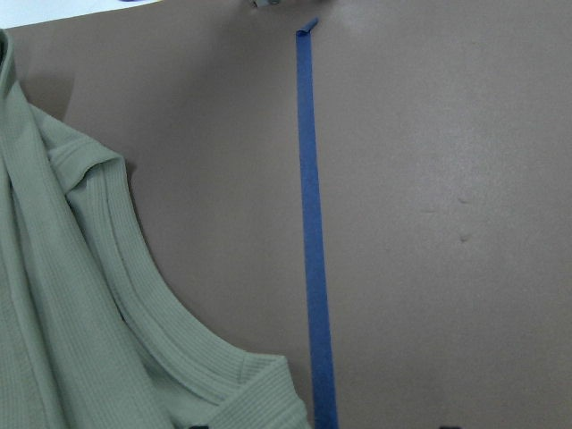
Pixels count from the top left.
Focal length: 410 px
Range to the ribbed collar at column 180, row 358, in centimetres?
Approximately 20.0cm.
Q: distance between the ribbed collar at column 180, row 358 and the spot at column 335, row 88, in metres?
Approximately 0.182m.
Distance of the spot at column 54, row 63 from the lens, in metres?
Approximately 0.316m.
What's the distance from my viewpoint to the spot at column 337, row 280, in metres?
Approximately 0.207m.
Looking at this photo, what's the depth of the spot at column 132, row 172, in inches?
Approximately 10.2in.
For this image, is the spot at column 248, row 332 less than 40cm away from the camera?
Yes.
